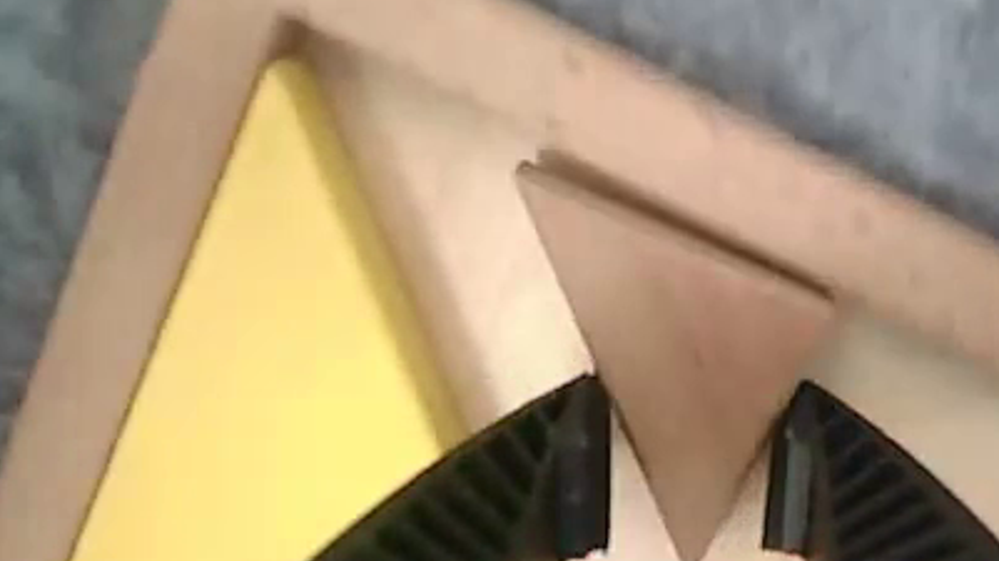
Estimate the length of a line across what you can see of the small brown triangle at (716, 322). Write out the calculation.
Actual span ≈ 2.3 cm
Endpoints: (601, 372), (804, 284)
Span in the image = √((804 - 601)² + (372 - 284)²) = 221 px
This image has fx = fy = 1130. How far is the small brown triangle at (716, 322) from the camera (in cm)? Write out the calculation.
Distance = focal length · actual span / span in the image = 1130 · 2.3 / 221 = 11.8 cm
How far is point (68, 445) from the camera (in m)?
0.122
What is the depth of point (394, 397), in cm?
11.9
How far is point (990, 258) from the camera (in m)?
0.115
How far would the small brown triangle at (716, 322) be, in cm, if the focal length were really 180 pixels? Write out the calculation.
Distance = focal length · actual span / span in the image = 180 · 2.3 / 221 = 1.9 cm
